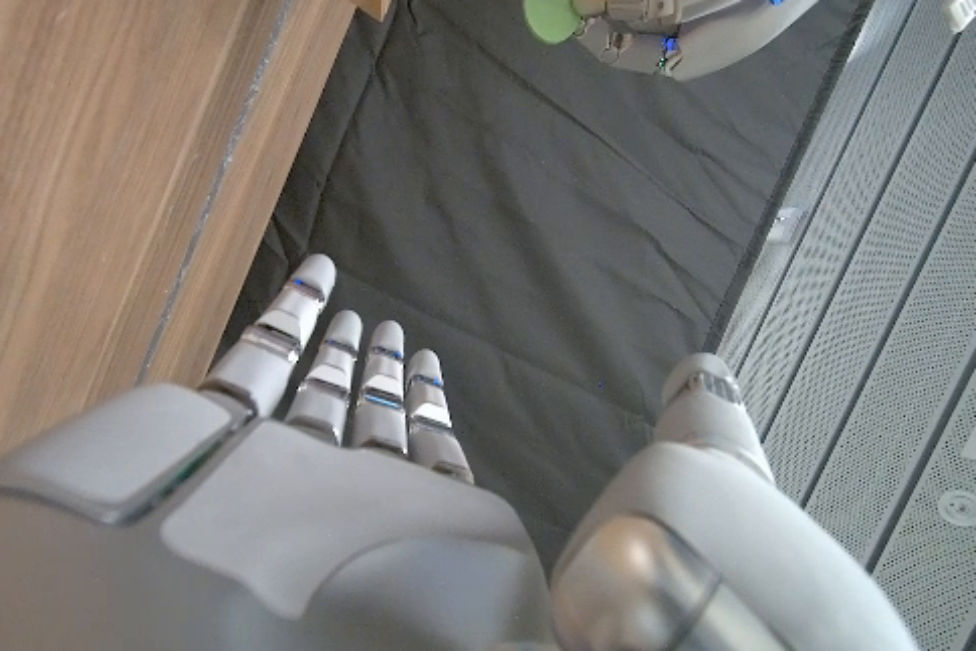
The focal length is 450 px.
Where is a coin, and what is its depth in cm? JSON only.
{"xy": [551, 1], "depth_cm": 32.9}
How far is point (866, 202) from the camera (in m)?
1.560
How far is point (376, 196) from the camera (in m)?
0.713
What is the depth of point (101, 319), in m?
0.297
